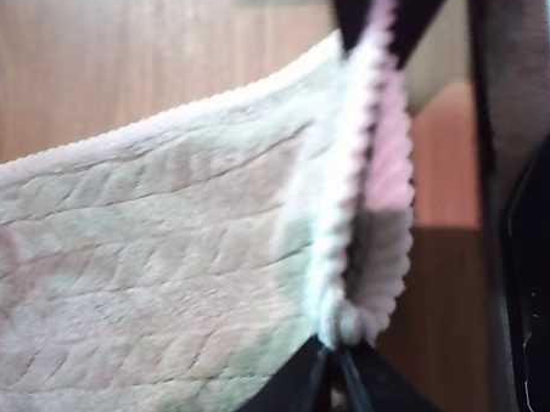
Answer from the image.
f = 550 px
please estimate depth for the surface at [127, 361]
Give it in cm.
~24 centimeters
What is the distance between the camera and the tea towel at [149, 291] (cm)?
~25 centimeters
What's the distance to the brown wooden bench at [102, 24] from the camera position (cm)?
~32 centimeters
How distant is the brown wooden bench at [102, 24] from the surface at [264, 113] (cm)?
~13 centimeters
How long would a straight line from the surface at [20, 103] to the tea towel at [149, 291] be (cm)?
~15 centimeters
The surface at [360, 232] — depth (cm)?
~14 centimeters
